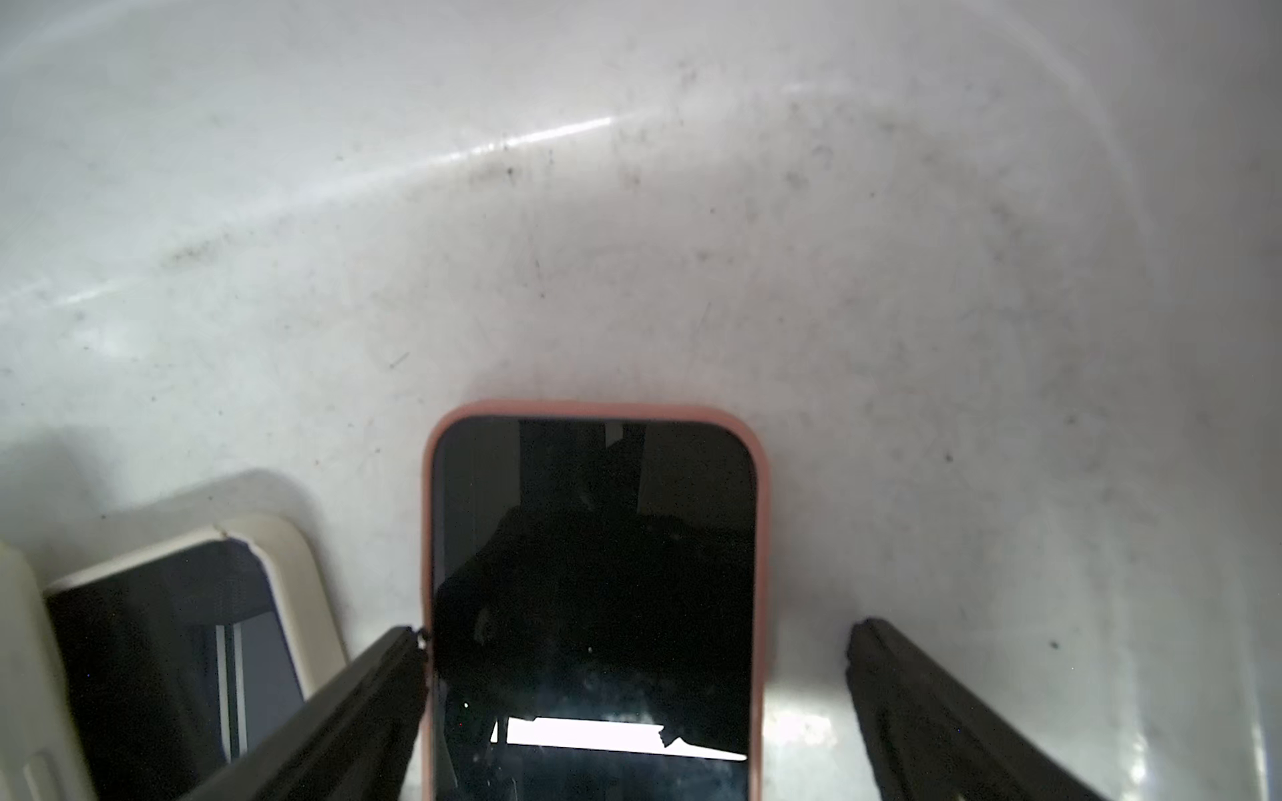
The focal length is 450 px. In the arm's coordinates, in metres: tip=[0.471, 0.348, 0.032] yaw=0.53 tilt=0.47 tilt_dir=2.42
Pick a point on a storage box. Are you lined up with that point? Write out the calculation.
Storage box: pixel (694, 207)
Spot straight below the gripper: (636, 649)
Error right in the picture ≈ 0.010 m
Error up in the picture ≈ 0.087 m
Picture right, in the arm's axes = (cos(yaw), sin(yaw)) = (cos(0.53), sin(0.53)) = (0.863, 0.506)
Picture up, in the arm's axes = (-sin(yaw), cos(yaw)) = (-0.506, 0.863)
Move = error right × picture right + error up × picture up = 0.010 × (0.863, 0.506) + 0.087 × (-0.506, 0.863) = (-0.035, 0.080) m
New position = tip + move = (0.471, 0.348) + (-0.035, 0.080) = (0.436, 0.428) m
Distance to move = √((-0.035)² + 0.080²) = 0.087 m
Lined up (within 0.02 m)? 0.087 ≥ 0.02, so no
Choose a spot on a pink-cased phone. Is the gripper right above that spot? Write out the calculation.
Pink-cased phone: pixel (593, 554)
Spot straight below the gripper: (636, 649)
Error right in the picture ≈ -0.010 m
Error up in the picture ≈ 0.019 m
Picture right, in the arm's axes = (cos(yaw), sin(yaw)) = (cos(0.53), sin(0.53)) = (0.863, 0.506)
Picture up, in the arm's axes = (-sin(yaw), cos(yaw)) = (-0.506, 0.863)
Move = error right × picture right + error up × picture up = -0.010 × (0.863, 0.506) + 0.019 × (-0.506, 0.863) = (-0.018, 0.011) m
New position = tip + move = (0.471, 0.348) + (-0.018, 0.011) = (0.453, 0.359) m
Distance to move = √((-0.018)² + 0.011²) = 0.021 m
Lined up (within 0.02 m)? 0.021 ≥ 0.02, so no
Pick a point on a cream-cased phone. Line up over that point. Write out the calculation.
Cream-cased phone: pixel (173, 623)
Spot straight below the gripper: (636, 649)
Error right in the picture ≈ -0.113 m
Error up in the picture ≈ -0.003 m
Picture right, in the arm's axes = (cos(yaw), sin(yaw)) = (cos(0.53), sin(0.53)) = (0.863, 0.506)
Picture up, in the arm's axes = (-sin(yaw), cos(yaw)) = (-0.506, 0.863)
Move = error right × picture right + error up × picture up = -0.113 × (0.863, 0.506) + (-0.003) × (-0.506, 0.863) = (-0.096, -0.060) m
New position = tip + move = (0.471, 0.348) + (-0.096, -0.060) = (0.375, 0.288) m
Distance to move = √((-0.096)² + (-0.060)²) = 0.113 m
Lined up already (within 0.02 m)? 0.113 ≥ 0.02, so no
